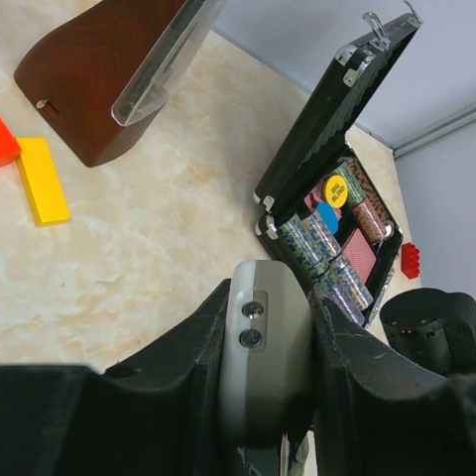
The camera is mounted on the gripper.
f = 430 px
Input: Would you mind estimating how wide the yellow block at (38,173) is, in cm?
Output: Probably around 2.7 centimeters.
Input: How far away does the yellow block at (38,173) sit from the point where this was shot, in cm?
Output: Roughly 35.5 centimeters.
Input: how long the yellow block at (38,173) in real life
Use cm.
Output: Best guess, 7.6 centimeters.
